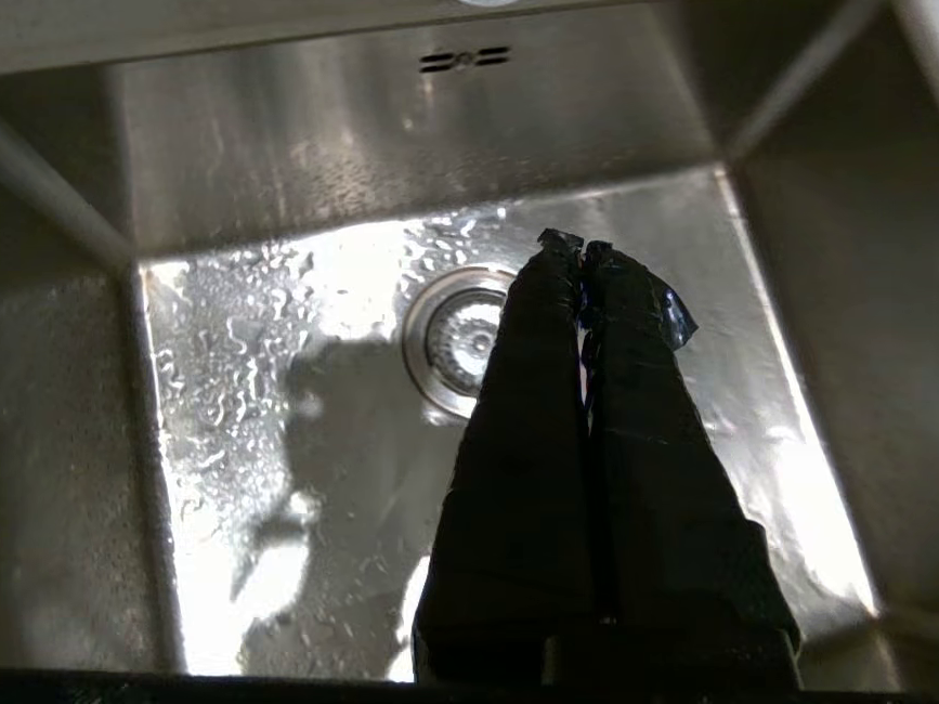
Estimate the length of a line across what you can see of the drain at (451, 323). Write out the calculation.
Real span ≈ 10.2 cm
Opposite edges: (429, 399), (469, 267)
Span in the image = √((469 − 429)² + (399 − 267)²) = 138 px
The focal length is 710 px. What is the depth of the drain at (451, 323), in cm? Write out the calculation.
Depth = focal length × real span ÷ span in the image = 710 × 10.2 ÷ 138 = 52.5 cm
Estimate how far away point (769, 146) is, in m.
0.52
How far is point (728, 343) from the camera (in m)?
0.54
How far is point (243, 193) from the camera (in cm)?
43.2
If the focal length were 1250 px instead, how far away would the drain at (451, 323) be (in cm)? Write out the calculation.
Depth = focal length × real span ÷ span in the image = 1250 × 10.2 ÷ 138 = 92.4 cm
